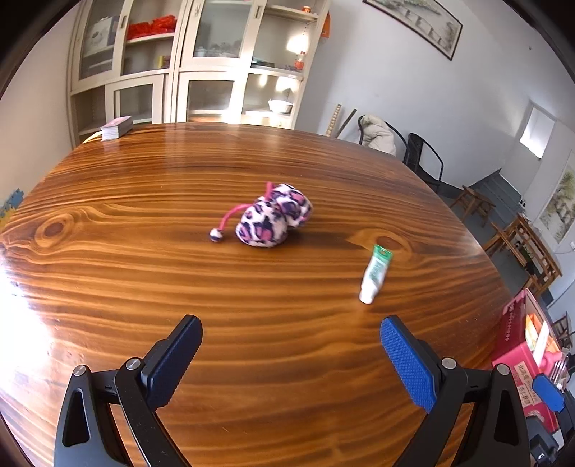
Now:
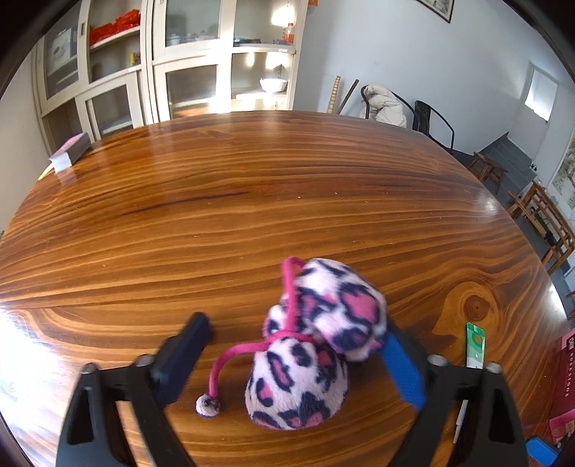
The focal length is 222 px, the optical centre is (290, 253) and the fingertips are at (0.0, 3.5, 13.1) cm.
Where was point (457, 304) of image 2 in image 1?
[370, 235]
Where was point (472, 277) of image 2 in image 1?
[389, 229]
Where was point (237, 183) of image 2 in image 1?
[241, 163]
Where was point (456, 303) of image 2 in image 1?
[370, 235]
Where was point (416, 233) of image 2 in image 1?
[349, 200]
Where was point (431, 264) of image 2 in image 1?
[354, 214]
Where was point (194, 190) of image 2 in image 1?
[212, 163]
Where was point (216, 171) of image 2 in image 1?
[227, 156]
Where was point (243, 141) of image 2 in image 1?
[248, 143]
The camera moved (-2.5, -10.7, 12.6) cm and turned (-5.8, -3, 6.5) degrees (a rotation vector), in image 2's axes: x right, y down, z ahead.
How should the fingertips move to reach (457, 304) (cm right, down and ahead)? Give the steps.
In image 1: (370, 235)
Lens distortion: too large to triangulate
Estimated depth: about 14.5 cm
Right of the camera: about 14.1 cm
Down from the camera: about 4.3 cm
Offset = (right, down, depth) - fingertips = (14.1, 4.3, 14.5) - (0.0, 3.5, 13.1) = (14.1, 0.8, 1.4) cm
Between the fingers? no
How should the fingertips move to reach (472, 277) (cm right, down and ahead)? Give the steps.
In image 1: (389, 229)
Lens distortion: too large to triangulate
Estimated depth: about 16.6 cm
Right of the camera: about 18.1 cm
Down from the camera: about 2.4 cm
Offset = (right, down, depth) - fingertips = (18.1, 2.4, 16.6) - (0.0, 3.5, 13.1) = (18.1, -1.1, 3.5) cm
Between the fingers? no
